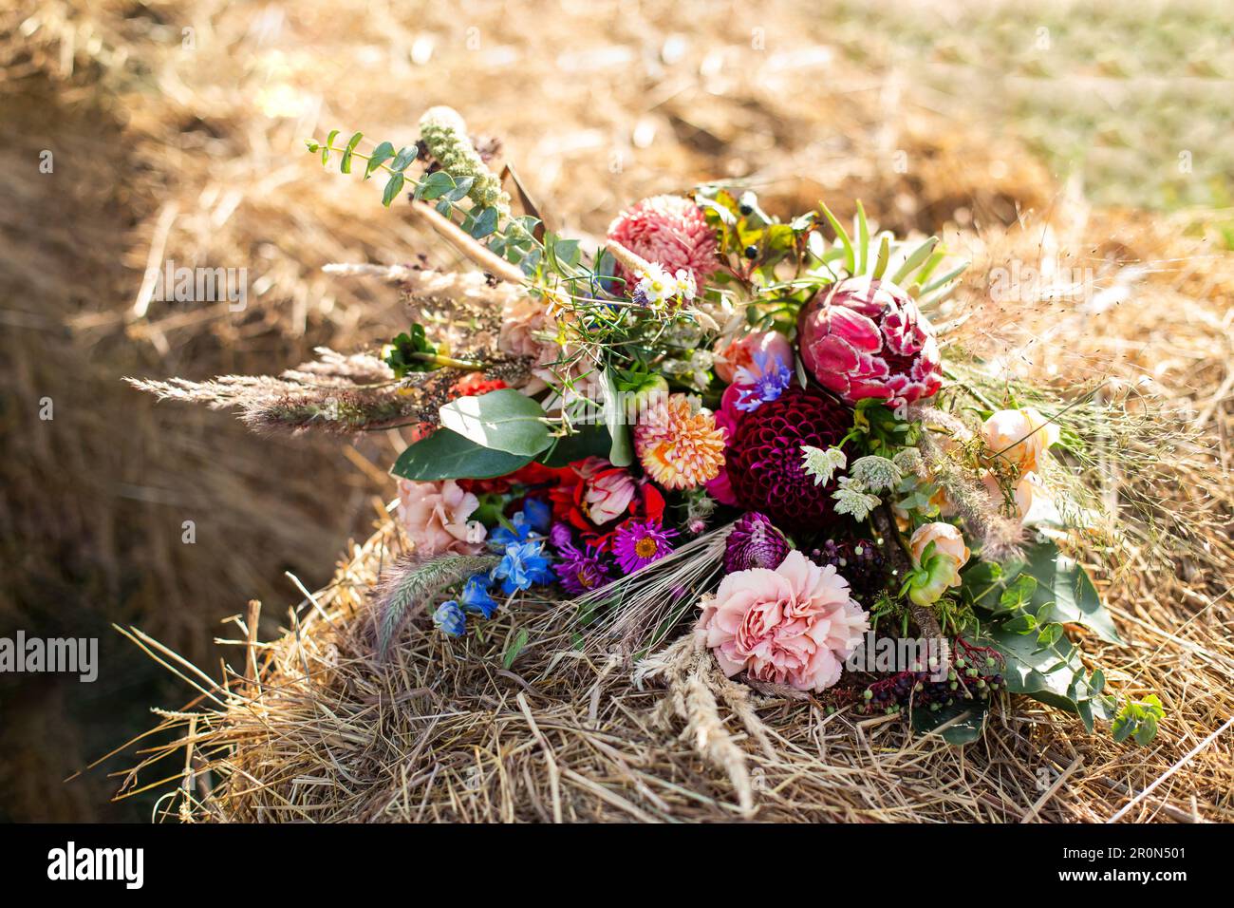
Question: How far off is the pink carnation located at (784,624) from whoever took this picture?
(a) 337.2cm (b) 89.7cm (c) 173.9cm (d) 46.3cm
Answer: (d)

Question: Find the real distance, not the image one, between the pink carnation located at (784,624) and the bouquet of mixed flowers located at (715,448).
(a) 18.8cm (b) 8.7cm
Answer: (b)

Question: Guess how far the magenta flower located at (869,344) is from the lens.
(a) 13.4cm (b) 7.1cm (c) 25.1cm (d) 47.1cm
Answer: (d)

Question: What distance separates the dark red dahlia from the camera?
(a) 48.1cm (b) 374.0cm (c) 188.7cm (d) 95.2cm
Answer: (a)

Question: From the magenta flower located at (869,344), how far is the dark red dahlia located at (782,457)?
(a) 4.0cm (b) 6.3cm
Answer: (b)

